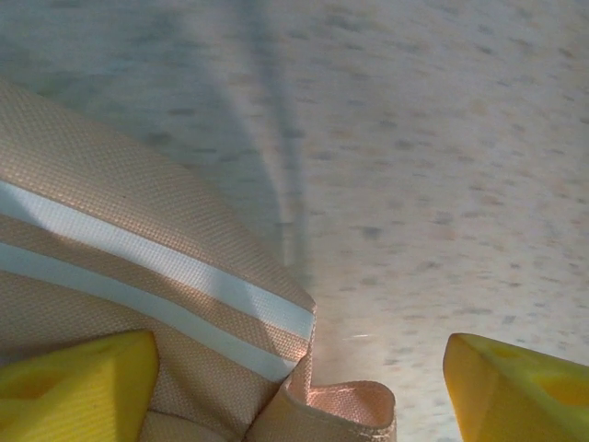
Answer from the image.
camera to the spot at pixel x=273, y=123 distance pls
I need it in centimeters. Roughly 10 centimeters.
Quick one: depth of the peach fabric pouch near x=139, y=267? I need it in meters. Looks like 0.08 meters.
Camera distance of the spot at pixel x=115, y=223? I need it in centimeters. About 8 centimeters.
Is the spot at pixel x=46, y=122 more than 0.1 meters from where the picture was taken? no
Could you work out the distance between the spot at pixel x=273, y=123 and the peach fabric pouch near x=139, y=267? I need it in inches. approx 2 inches
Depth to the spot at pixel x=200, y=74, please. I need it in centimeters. I'd say 9 centimeters.
